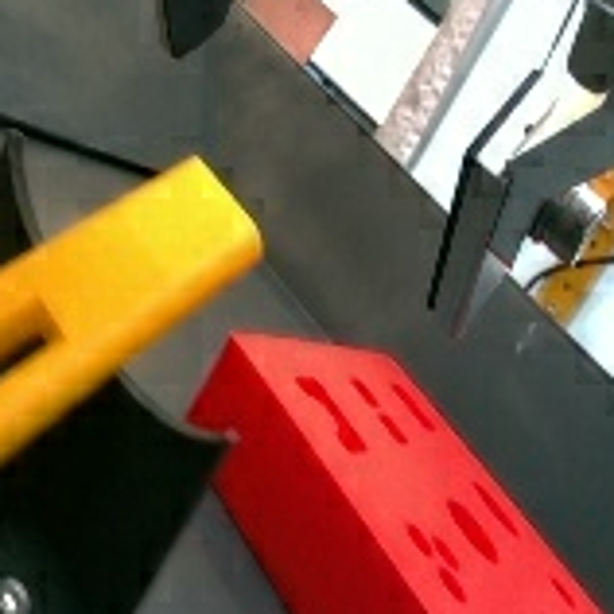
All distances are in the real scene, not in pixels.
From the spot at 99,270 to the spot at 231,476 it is 13.3 centimeters.
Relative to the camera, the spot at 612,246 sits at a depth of 59.8 centimeters.
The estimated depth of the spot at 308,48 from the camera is 230.3 centimeters.
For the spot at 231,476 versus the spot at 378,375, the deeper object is the spot at 378,375.
